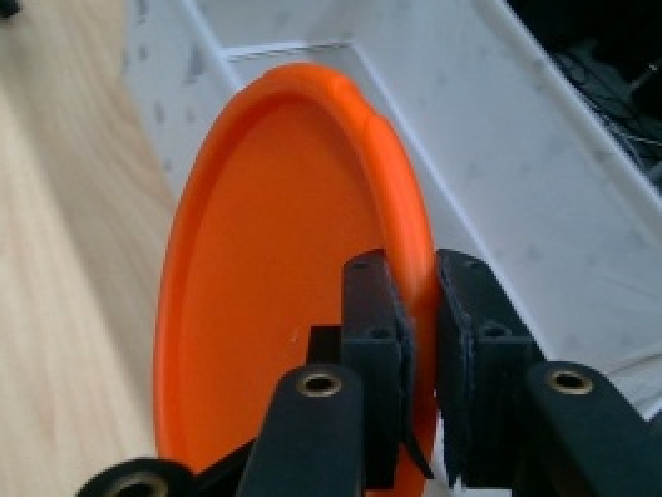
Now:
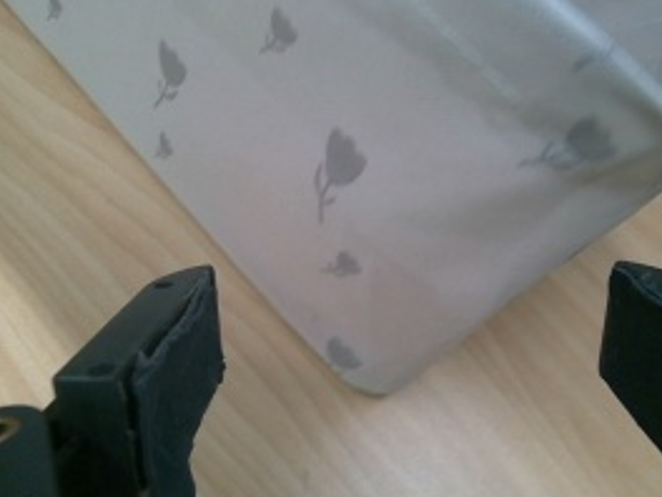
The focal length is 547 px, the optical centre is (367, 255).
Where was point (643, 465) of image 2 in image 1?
out of view
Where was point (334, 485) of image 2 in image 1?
out of view
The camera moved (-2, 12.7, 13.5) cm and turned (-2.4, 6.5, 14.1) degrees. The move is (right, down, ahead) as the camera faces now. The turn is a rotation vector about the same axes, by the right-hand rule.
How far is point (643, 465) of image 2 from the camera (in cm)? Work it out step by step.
Match in image 1: out of view, so can't triangulate
Estimated depth: about 29.7 cm
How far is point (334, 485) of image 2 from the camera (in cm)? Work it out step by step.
Match in image 1: out of view, so can't triangulate
Estimated depth: about 24.2 cm
